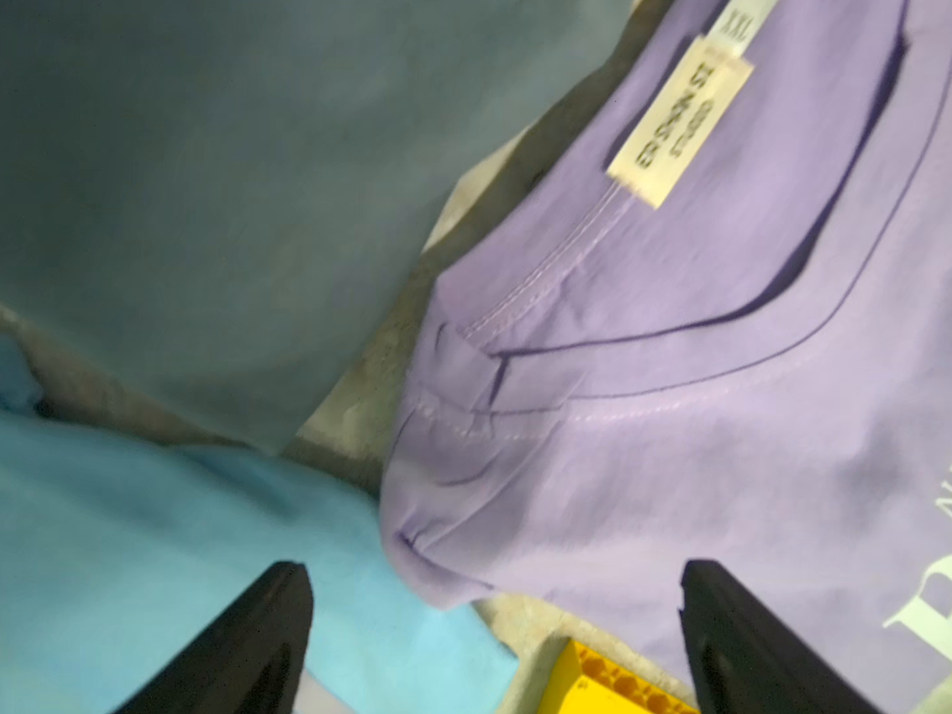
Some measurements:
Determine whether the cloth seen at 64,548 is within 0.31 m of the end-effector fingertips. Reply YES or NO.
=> YES
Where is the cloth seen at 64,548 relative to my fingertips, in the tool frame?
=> left 0.124 m; down 0.022 m; forward 0.024 m
